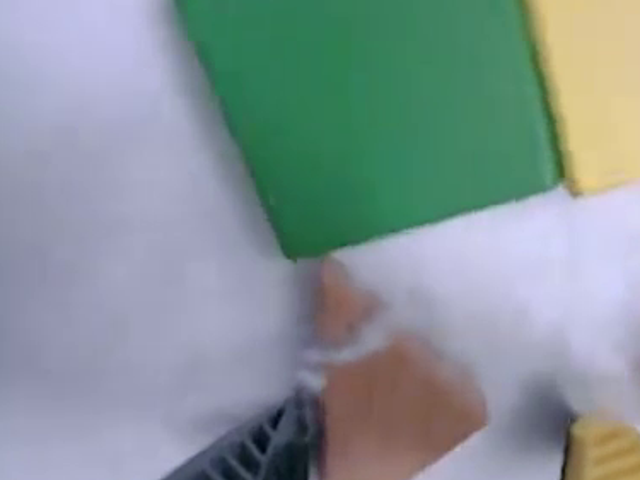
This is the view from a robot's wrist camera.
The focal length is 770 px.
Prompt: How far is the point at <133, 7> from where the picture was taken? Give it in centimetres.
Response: About 9.5 centimetres.

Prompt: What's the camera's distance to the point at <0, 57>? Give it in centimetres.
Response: About 9.8 centimetres.

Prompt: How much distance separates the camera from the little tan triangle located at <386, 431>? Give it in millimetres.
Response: Somewhere near 112 millimetres.

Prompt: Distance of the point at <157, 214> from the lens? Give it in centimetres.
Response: I'd say 10.6 centimetres.

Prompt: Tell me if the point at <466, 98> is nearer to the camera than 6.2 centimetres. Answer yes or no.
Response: no

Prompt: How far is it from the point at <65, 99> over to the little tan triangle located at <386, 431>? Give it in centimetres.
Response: Close to 6.3 centimetres.

